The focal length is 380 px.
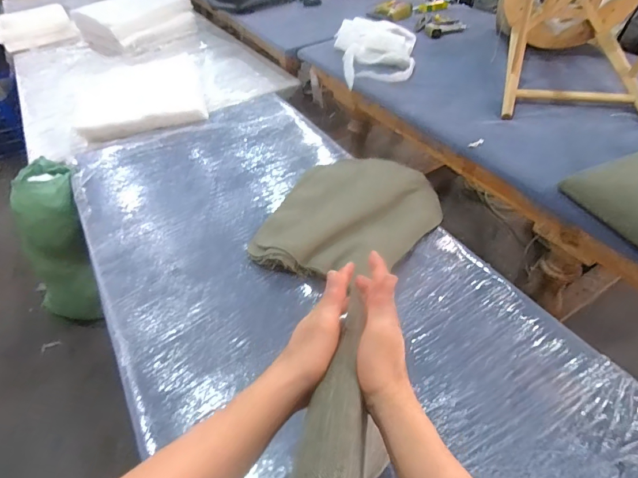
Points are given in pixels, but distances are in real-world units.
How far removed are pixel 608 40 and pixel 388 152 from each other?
4.240 ft

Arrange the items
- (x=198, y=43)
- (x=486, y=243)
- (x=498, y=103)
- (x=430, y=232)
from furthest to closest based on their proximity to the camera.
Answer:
(x=198, y=43), (x=486, y=243), (x=498, y=103), (x=430, y=232)

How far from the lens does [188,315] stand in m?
0.939

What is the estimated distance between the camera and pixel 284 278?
39.85 inches

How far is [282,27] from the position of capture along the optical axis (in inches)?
81.77

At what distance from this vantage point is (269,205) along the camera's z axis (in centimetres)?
120.9

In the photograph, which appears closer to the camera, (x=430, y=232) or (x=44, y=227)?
(x=430, y=232)

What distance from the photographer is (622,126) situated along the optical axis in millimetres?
1193

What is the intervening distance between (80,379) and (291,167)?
1239 millimetres

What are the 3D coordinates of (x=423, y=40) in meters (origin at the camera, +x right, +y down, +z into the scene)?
(0.460, -0.871, 1.689)

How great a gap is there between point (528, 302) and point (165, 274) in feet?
3.047

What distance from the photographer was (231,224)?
45.46 inches

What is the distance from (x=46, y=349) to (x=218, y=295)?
1.167 m

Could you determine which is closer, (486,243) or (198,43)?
(486,243)

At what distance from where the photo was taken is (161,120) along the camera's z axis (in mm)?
1632

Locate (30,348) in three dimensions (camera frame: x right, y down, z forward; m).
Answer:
(-1.230, 0.468, 1.629)

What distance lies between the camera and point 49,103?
1.832 meters

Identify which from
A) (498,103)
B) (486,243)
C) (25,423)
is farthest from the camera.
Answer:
(486,243)

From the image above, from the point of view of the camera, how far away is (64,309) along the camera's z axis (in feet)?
5.363

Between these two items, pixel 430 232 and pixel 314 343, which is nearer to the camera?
pixel 314 343

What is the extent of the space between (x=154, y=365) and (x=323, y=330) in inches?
24.51

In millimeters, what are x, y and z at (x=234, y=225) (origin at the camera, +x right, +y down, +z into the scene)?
(-254, -41, 1151)

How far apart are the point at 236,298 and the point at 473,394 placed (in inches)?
22.75
